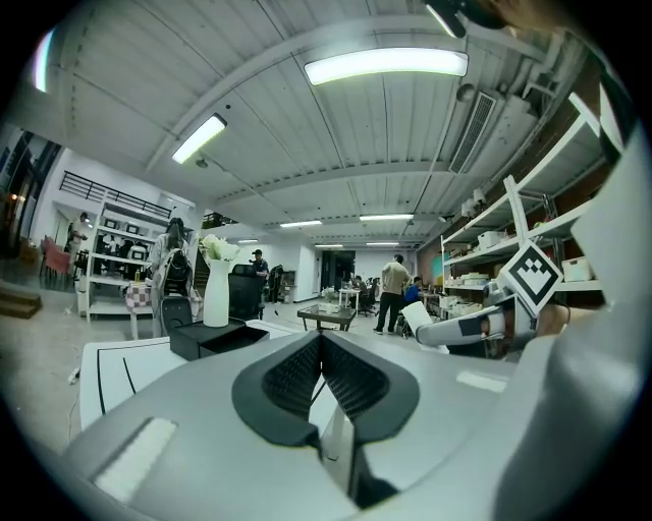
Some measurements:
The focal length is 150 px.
Distance of the box seen at (219,338) from the lens?
A) 0.8 meters
B) 0.4 meters
B
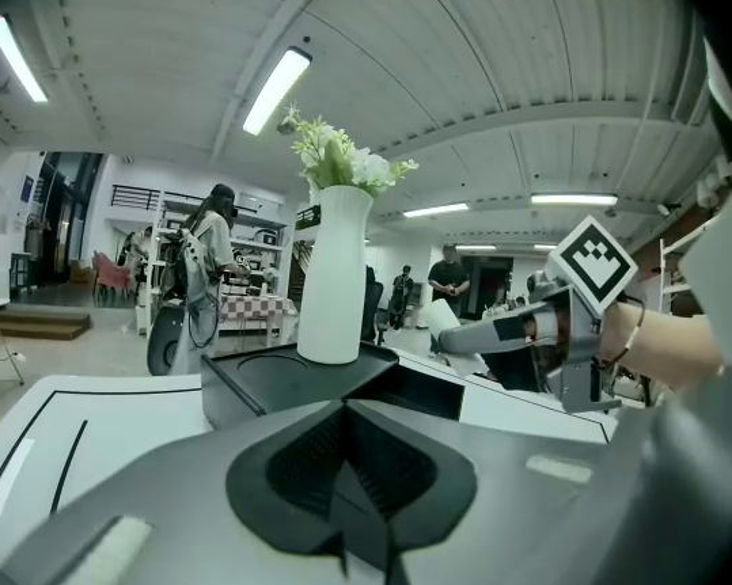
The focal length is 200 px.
Distance of the box seen at (285,373) from the lens?
A) 0.1 meters
B) 0.8 meters
C) 0.4 meters
D) 0.2 meters
D
